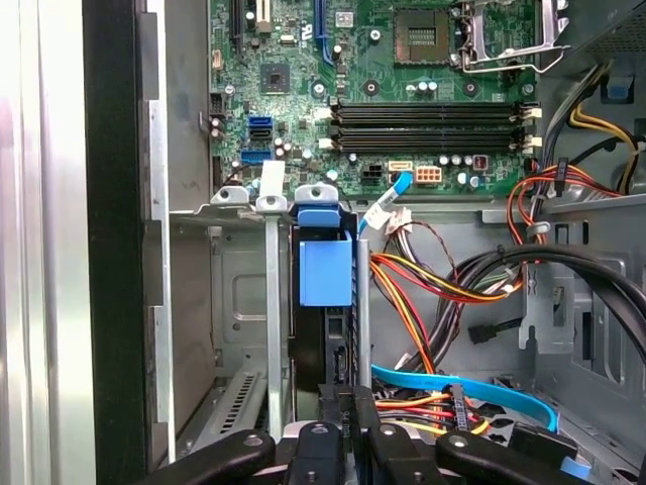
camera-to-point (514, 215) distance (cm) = 29.9
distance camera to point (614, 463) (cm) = 20.4
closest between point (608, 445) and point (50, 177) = point (608, 445)
